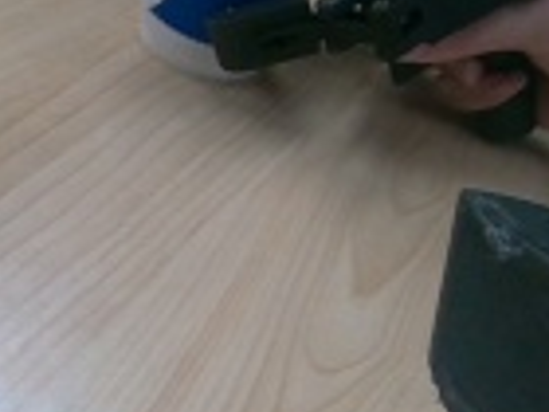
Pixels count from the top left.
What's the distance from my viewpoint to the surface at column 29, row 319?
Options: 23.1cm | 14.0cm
23.1cm

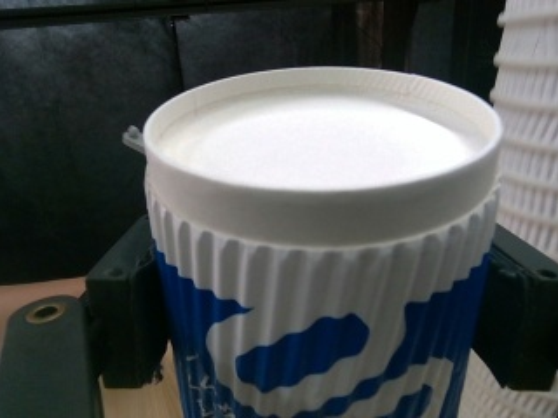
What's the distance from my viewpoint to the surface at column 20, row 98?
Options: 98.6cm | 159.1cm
98.6cm

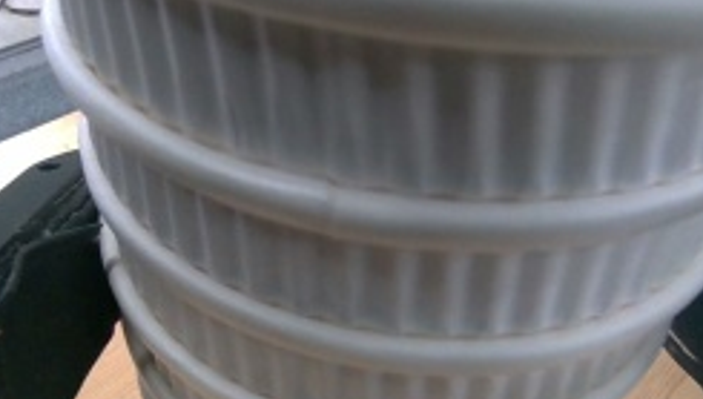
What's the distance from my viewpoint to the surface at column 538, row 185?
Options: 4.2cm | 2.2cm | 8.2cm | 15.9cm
4.2cm

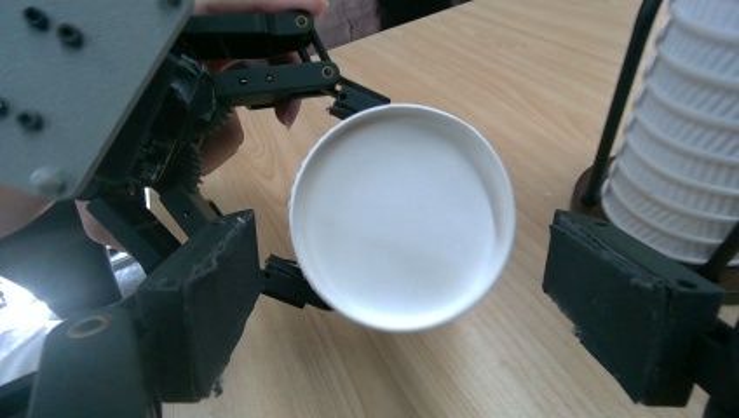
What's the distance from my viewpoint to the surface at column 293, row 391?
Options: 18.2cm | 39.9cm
18.2cm

